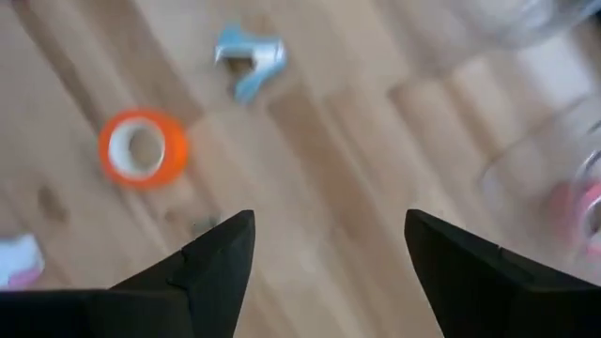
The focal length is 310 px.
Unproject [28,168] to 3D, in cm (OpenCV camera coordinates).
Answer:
(-23.5, -0.1, 25.5)

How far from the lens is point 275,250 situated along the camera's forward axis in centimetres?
26.0

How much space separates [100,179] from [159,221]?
6.1cm

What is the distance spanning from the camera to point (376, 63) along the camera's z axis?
0.845 ft

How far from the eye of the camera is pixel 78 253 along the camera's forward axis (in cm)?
25.7

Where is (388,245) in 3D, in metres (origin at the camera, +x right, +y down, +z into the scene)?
(0.072, 0.066, 0.262)

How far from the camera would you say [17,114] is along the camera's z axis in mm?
254

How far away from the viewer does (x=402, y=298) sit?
0.864 feet

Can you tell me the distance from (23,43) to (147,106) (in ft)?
0.381

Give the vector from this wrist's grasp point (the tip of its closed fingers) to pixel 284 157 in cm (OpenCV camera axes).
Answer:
(-2.8, -2.9, 14.9)

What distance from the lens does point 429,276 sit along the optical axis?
0.089 metres

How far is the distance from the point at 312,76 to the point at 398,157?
0.101 meters

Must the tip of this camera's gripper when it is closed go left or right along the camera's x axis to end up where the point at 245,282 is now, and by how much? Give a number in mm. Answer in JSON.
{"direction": "left", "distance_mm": 29}

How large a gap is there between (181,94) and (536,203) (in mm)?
321

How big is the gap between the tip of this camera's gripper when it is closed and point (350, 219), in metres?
0.156

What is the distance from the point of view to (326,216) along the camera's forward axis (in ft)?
0.853

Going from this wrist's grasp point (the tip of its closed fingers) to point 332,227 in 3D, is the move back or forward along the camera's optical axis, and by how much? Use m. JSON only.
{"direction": "forward", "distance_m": 0.151}

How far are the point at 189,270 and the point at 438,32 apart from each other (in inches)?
10.86

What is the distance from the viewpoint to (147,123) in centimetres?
24.2

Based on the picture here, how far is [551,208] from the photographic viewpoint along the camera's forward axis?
262mm

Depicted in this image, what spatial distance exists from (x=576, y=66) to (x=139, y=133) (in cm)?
37.9

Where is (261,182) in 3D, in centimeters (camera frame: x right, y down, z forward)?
(-3.7, 1.1, 25.8)
